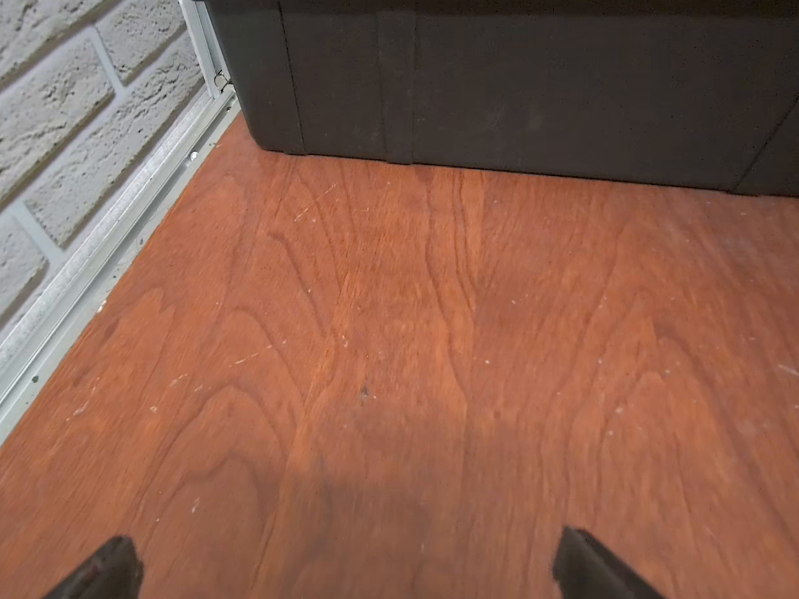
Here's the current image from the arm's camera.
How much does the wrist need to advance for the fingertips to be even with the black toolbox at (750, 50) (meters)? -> 0.129 m
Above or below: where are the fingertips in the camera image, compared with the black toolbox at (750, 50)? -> below
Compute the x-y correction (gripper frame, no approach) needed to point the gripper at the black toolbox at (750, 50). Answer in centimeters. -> 15.5 cm right, 9.2 cm up
